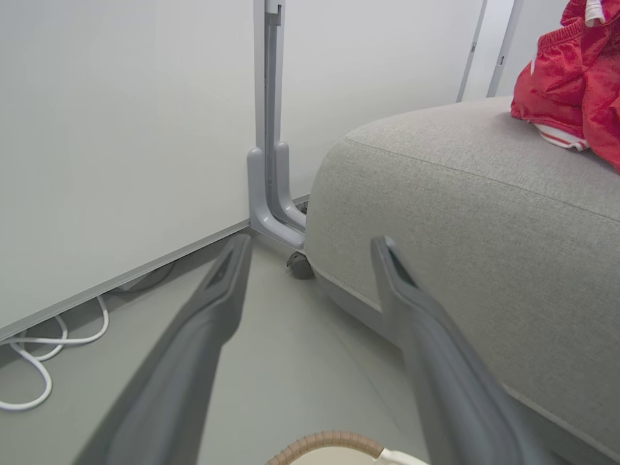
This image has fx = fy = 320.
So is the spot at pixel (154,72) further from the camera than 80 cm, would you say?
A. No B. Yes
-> A.
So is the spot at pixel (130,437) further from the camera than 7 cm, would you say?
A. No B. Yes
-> A.
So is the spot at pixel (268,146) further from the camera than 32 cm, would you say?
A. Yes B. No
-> A.
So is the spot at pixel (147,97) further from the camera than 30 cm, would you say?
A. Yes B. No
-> A.
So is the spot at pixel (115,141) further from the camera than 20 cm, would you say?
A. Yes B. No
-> A.
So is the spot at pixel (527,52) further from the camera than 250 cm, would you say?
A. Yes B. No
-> B.
